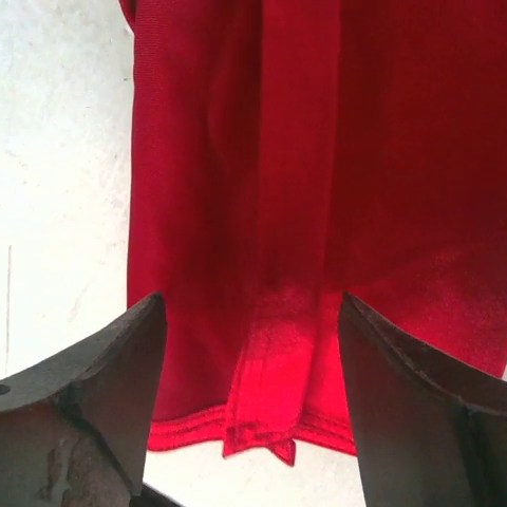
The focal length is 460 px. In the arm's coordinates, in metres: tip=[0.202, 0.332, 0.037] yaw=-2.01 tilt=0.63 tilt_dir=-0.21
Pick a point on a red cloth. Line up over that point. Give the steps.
Red cloth: pixel (359, 129)
Going straight down, the gripper lands at: (256, 294)
Offset right in the image ≈ 0.033 m
Offset up in the image ≈ 0.055 m
Image right, in the arm's axes = (cos(yaw), sin(yaw)) = (cos(-2.01), sin(-2.01)) = (-0.425, -0.905)
Image up, in the arm's axes = (-sin(yaw), cos(yaw)) = (0.905, -0.425)
Move = offset right · image right + offset up · image up = 0.033 · (-0.425, -0.905) + 0.055 · (0.905, -0.425) = (0.036, -0.053) m
Target = tip + move = (0.202, 0.332) + (0.036, -0.053) = (0.238, 0.279) m
Length of the move = √(0.036² + (-0.053)²) = 0.064 m
Already lined up (within 0.02 m)? 0.064 ≥ 0.02, so no
